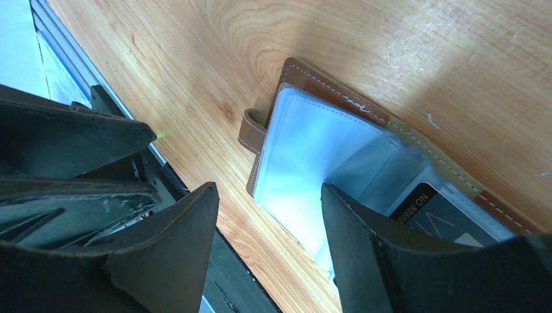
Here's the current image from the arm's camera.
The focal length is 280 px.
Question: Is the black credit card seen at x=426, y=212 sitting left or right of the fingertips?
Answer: Relative to my fingers, the black credit card seen at x=426, y=212 is on my right.

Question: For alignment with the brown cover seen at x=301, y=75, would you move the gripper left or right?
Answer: The lateral correction needed for the brown cover seen at x=301, y=75 is to the right.

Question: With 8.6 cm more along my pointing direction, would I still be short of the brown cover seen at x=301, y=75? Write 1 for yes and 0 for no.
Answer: 0

